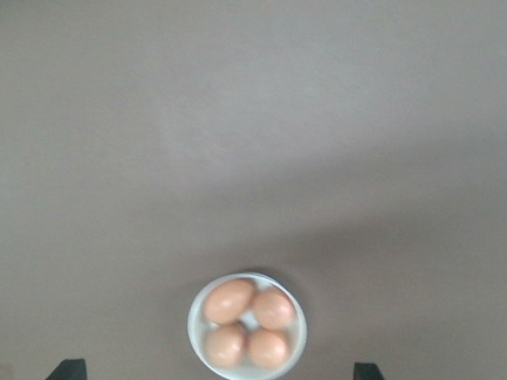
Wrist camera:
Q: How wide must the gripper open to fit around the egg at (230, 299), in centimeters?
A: roughly 3.8 centimeters
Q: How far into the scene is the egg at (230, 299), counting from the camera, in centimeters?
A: The egg at (230, 299) sits about 46.8 centimeters away.
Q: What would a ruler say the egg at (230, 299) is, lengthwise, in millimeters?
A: I'd say 58 millimeters.
